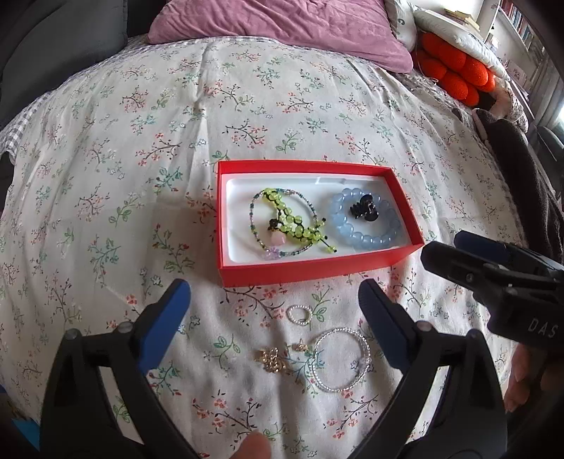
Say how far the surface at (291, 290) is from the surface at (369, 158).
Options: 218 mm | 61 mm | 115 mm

218 mm

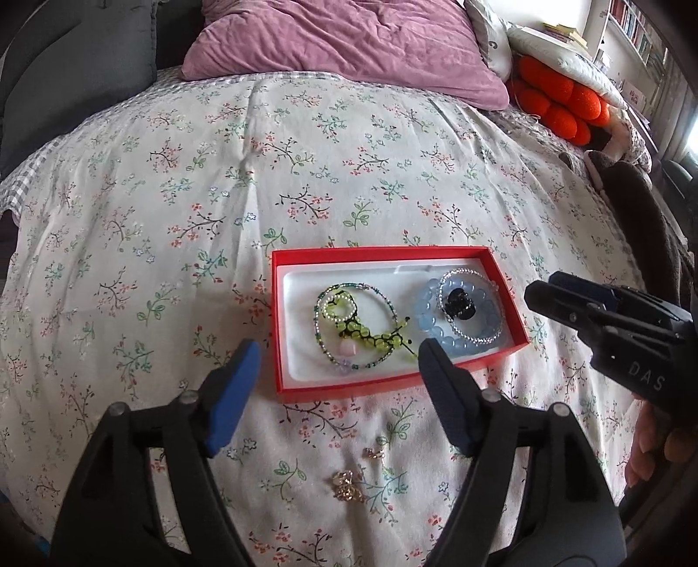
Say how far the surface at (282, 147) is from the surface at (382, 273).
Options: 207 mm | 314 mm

207 mm

